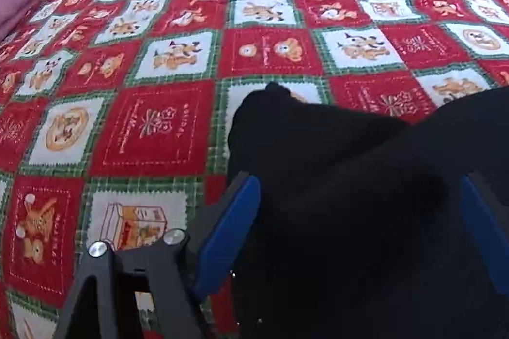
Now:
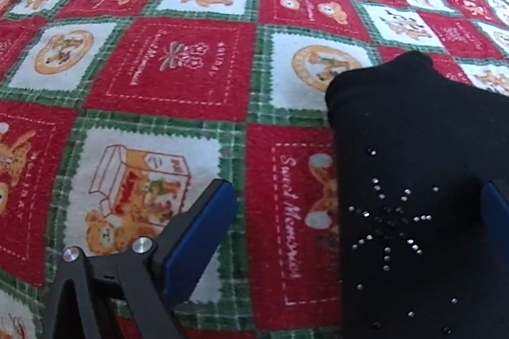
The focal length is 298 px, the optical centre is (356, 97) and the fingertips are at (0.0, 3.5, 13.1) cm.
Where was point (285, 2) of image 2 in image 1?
[244, 49]
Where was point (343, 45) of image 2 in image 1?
[292, 85]
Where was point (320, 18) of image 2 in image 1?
[274, 60]
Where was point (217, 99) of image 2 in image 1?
[183, 157]
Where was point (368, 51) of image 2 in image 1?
[318, 85]
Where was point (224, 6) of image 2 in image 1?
[190, 65]
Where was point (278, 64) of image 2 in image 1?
[230, 117]
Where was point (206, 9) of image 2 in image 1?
[174, 72]
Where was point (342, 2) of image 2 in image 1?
[300, 35]
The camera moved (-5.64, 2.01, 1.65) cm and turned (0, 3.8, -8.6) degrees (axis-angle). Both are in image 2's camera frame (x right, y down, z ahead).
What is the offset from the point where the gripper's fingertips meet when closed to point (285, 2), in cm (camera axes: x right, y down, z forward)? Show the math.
Same point in image 1: (244, 49)
Lens distortion: too large to triangulate
Estimated depth ≈ 24.7 cm
Right of the camera ≈ -6.2 cm
Down from the camera ≈ -8.4 cm
From the fingertips = (right, down, depth) - fingertips = (-6.2, -8.4, 24.7) - (0.0, 3.5, 13.1) = (-6.2, -11.9, 11.6) cm
Would the fingertips close on that exact spot? no
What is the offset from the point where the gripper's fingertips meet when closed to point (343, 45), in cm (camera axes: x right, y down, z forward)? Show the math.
Same point in image 1: (292, 85)
Lens distortion: small
Without the rotation = (292, 85) rotated by (0, -3.8, 8.6) degrees = (274, 74)
Parallax in x = 274 - 343 = -69 px
Pixels from centre = 274 - 356 = -82 px
Depth = (focal length * move right - pixels from centre * move ahead) / parallax = (298 * (-5.64) - (-82) * 1.65) / (-69) = (-1680.72 - (-135.3)) / (-69) = -1545.42 / (-69) = 22.4 cm
Right of the camera = (x - centre x) * depth / focal length = (343 - 356) * 22.4 / 298 = -1.0 cm
Down from the camera = (y - centre y) * depth / focal length = (45 - 97) * 22.4 / 298 = -3.9 cm
From the fingertips = (right, down, depth) - fingertips = (-1.0, -3.9, 22.4) - (0.0, 3.5, 13.1) = (-1.0, -7.4, 9.3) cm
Would the fingertips close on that exact spot? no
